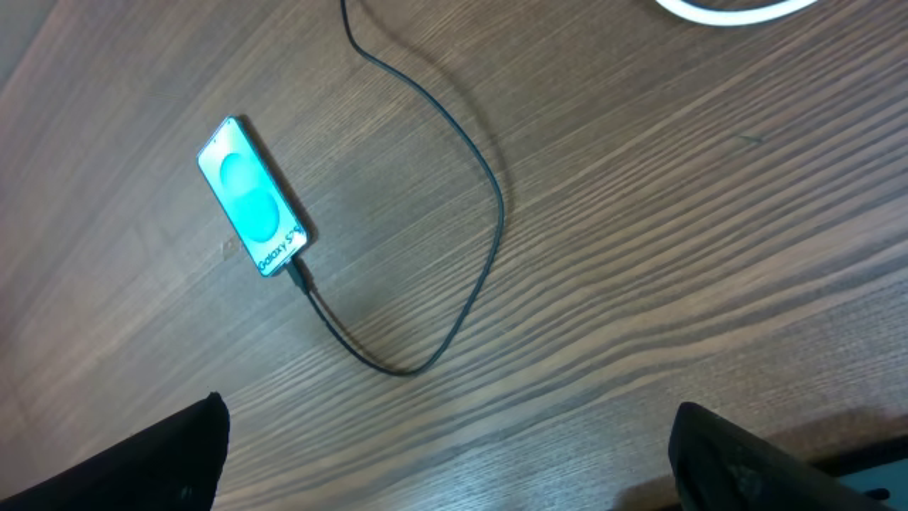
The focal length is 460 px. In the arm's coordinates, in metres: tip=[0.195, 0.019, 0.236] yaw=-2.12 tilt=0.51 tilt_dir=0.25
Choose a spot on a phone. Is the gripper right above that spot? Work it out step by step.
Phone: pixel (273, 233)
Where the gripper would land: (582, 279)
Gap right in the picture ≈ -0.276 m
Gap up in the picture ≈ 0.027 m
Picture right, in the arm's axes = (cos(yaw), sin(yaw)) = (cos(-2.12), sin(-2.12)) = (-0.522, -0.853)
Picture up, in the arm's axes = (-sin(yaw), cos(yaw)) = (0.853, -0.522)
Move = gap right * picture right + gap up * picture up = -0.276 * (-0.522, -0.853) + 0.027 * (0.853, -0.522) = (0.167, 0.221) m
Goal = tip + move = (0.195, 0.019) + (0.167, 0.221) = (0.362, 0.240) m
Distance to move = sqrt(0.167^2 + 0.221^2) = 0.277 m
Lined up (within 0.02 m)? 0.277 >= 0.02, so no
